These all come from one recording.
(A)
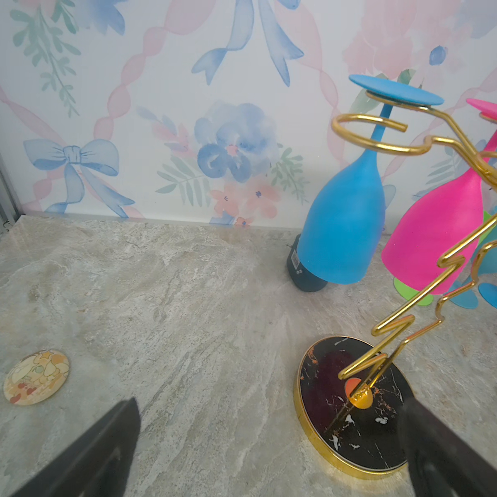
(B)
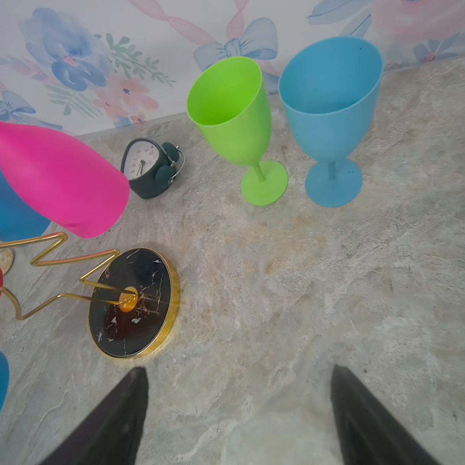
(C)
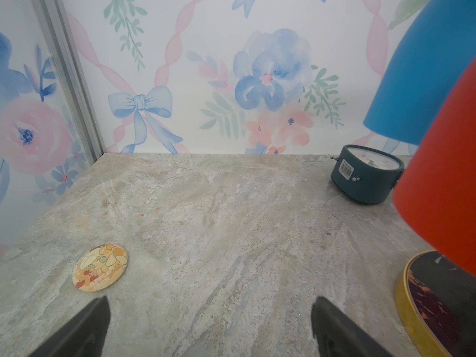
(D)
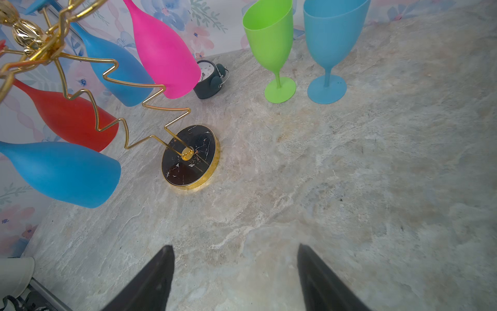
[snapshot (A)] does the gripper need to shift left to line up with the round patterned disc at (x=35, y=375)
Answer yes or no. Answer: Yes
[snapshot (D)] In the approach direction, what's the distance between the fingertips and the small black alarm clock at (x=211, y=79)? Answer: 433 millimeters
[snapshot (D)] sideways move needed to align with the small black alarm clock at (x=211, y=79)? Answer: 58 millimeters to the left
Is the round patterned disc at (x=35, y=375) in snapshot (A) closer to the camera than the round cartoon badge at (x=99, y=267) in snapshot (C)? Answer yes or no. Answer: No
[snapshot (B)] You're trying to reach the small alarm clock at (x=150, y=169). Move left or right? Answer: Left
